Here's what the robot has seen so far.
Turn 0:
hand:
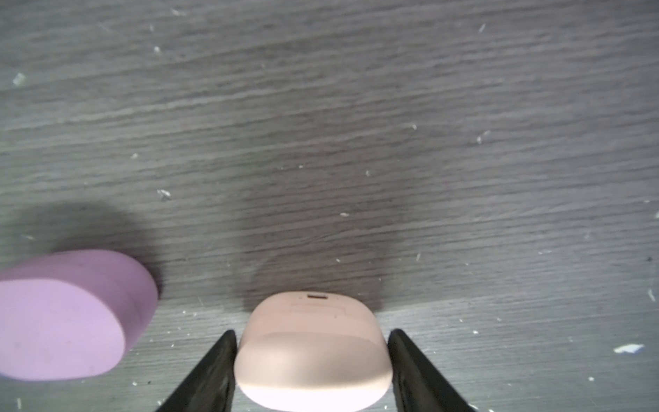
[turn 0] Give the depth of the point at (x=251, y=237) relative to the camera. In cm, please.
9.3 cm
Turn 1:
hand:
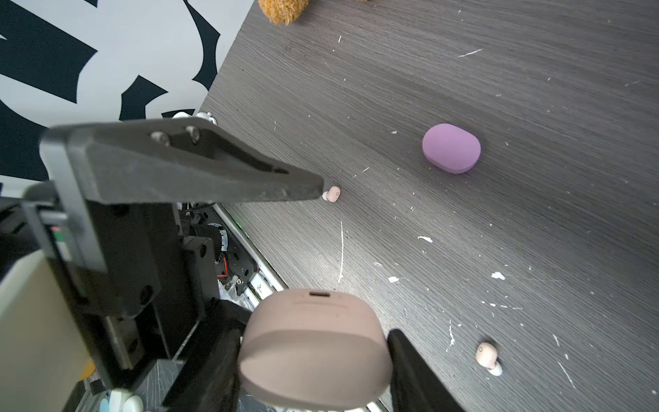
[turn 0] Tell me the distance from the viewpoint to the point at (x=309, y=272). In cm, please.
10.0 cm
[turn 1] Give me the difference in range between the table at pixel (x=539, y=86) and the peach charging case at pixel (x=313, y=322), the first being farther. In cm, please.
17.8 cm
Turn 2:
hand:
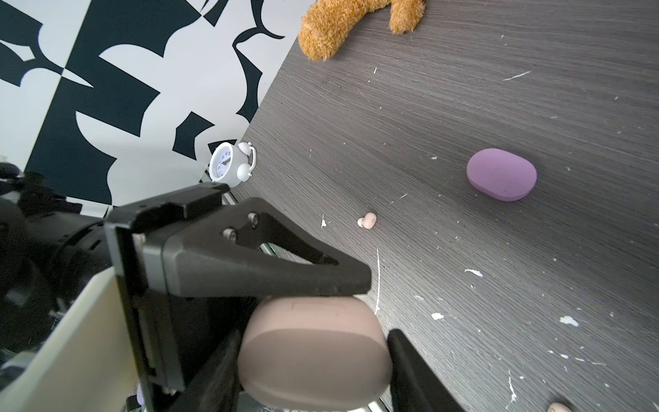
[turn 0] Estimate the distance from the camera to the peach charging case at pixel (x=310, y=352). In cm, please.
8.0 cm
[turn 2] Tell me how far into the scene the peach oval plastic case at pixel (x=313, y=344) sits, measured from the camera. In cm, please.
8.2 cm
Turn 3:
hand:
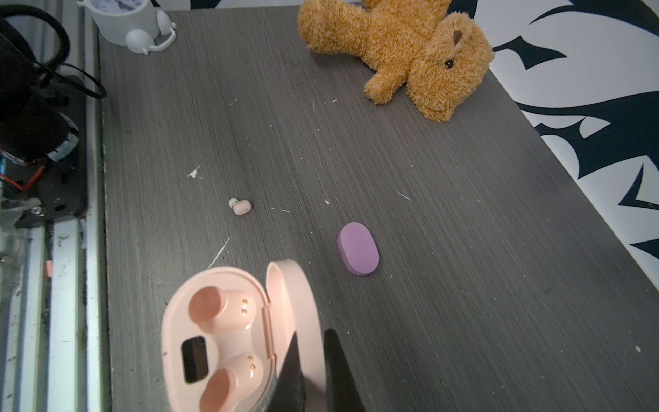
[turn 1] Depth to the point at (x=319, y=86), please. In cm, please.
38.0 cm
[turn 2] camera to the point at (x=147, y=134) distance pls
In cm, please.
48.6 cm
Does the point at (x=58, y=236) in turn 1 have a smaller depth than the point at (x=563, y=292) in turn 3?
yes
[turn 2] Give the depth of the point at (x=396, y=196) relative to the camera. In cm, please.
32.6 cm
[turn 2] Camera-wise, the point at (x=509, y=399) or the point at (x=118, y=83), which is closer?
the point at (x=509, y=399)
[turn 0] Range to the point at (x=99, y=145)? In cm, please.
7.8 cm
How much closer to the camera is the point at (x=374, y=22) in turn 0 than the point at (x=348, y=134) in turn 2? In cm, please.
31.8 cm
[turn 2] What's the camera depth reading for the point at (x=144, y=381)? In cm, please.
9.8 cm
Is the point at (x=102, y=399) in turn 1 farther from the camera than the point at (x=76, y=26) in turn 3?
yes
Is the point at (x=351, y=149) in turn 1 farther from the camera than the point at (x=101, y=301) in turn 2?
yes
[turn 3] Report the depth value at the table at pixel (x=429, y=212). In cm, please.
35.3 cm
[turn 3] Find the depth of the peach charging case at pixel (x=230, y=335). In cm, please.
9.4 cm
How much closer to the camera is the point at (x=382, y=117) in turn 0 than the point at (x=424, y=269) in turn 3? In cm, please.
23.4 cm
